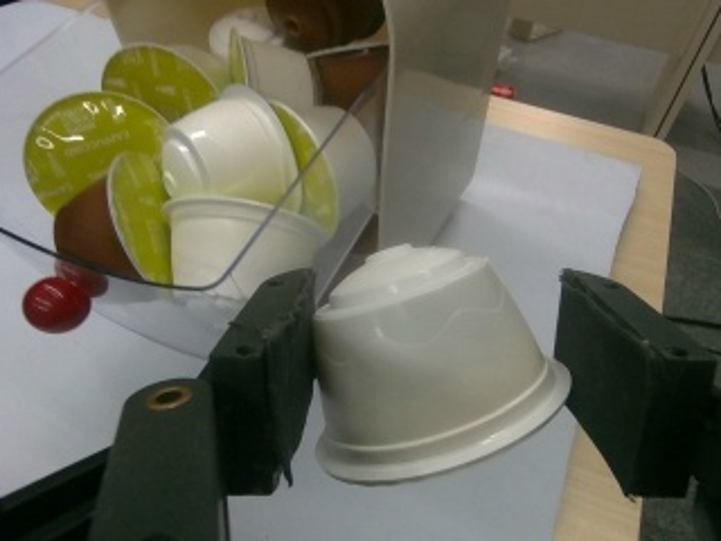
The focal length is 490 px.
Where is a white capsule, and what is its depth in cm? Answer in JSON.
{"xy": [433, 359], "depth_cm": 8.2}
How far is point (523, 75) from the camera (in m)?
1.972
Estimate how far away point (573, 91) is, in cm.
190.8
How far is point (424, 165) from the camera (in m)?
0.234
